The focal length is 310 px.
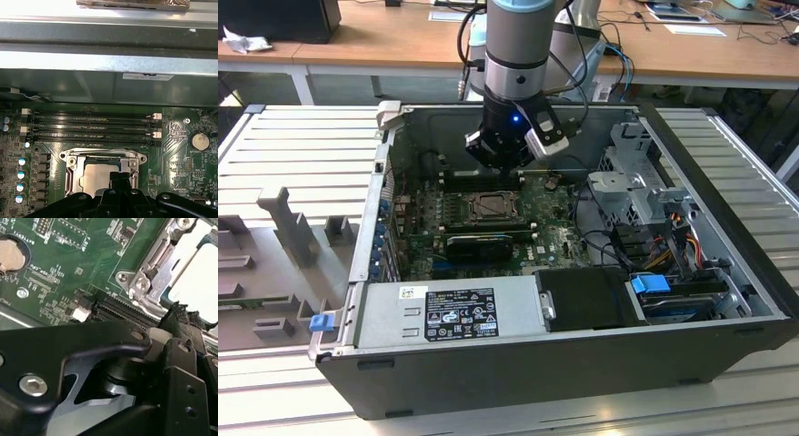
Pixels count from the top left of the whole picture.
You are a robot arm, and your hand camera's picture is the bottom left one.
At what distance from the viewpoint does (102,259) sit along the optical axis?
0.196 metres

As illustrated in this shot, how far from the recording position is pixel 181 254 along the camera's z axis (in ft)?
0.577

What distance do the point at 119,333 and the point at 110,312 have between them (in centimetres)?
10.4

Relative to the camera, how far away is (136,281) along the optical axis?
0.193 meters

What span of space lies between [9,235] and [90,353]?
0.133 meters

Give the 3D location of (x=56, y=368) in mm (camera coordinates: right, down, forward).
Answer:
(-13, 11, 81)

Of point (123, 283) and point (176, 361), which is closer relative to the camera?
point (176, 361)

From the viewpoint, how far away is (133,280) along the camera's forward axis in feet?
0.636

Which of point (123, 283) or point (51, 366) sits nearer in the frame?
point (51, 366)

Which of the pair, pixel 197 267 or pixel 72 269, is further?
pixel 72 269

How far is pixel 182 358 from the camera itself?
4.44 inches

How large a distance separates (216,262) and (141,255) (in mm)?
45

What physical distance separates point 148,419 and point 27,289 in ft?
0.522

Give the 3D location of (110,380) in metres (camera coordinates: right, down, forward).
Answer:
(0.001, 0.019, 0.107)

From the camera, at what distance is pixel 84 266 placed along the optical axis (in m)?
0.201

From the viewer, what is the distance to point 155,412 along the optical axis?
0.084 metres

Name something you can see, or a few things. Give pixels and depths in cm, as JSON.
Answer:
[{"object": "circuit board", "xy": [59, 235], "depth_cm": 19.3}]

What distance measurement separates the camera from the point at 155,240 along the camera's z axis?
0.180 m
